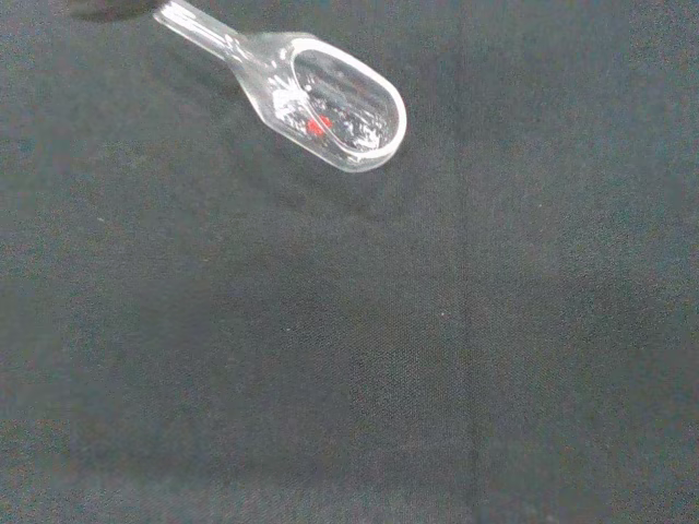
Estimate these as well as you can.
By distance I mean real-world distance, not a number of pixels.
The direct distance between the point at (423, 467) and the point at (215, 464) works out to 7 cm.
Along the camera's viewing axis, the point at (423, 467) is 21 cm out.
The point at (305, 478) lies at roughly 21 cm from the camera.
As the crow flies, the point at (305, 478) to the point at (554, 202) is 14 cm.
